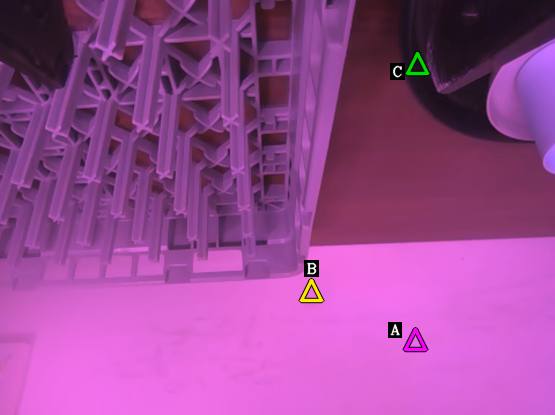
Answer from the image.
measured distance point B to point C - 39.5 cm
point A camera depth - 57.5 cm
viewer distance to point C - 29.7 cm
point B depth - 60.4 cm
